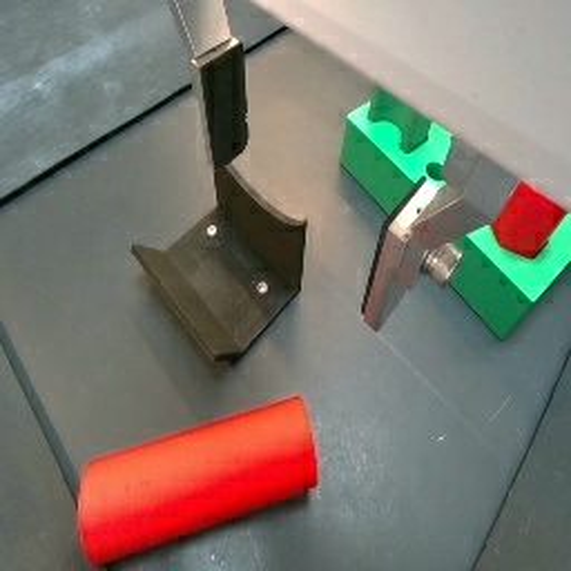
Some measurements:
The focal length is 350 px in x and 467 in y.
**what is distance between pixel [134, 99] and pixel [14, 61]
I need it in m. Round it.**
0.13

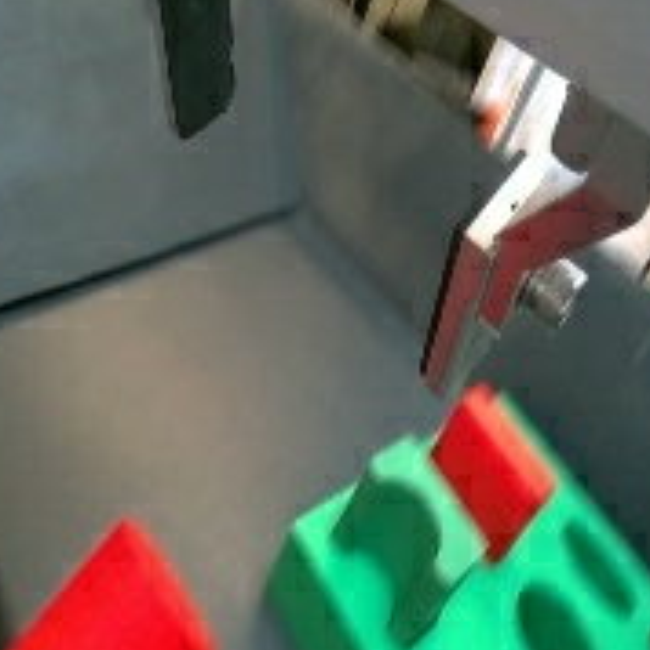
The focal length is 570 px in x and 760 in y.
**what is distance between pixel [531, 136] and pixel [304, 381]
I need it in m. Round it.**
0.27

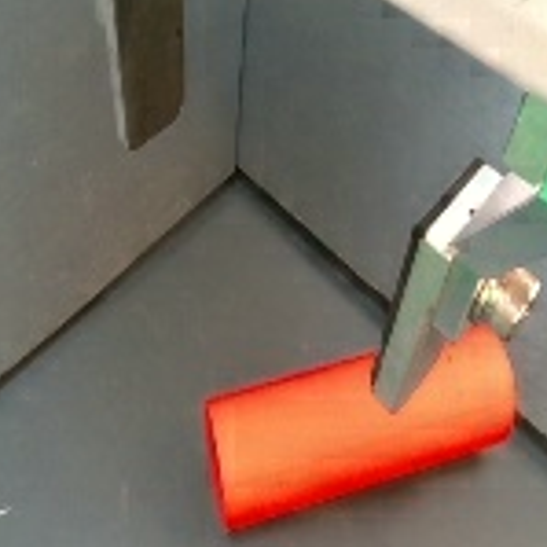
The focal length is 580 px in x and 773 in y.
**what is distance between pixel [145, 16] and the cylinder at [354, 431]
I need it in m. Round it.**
0.18

